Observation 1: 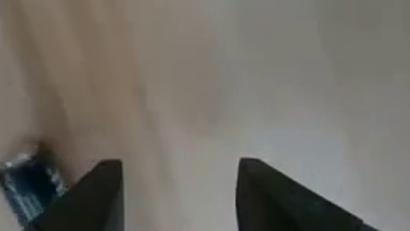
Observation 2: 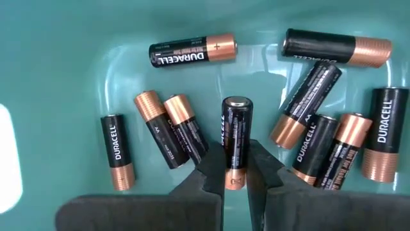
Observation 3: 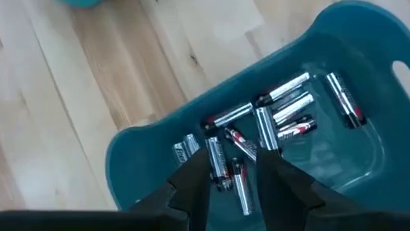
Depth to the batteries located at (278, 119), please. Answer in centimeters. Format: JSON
{"value_cm": 21.3}
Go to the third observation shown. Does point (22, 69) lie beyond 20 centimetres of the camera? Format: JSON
{"value": true}
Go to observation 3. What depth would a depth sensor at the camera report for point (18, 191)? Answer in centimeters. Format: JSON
{"value_cm": 27.7}
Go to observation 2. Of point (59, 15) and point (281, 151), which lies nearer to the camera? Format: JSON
{"value": "point (59, 15)"}
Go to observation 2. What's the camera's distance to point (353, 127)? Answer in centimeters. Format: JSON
{"value_cm": 10.5}
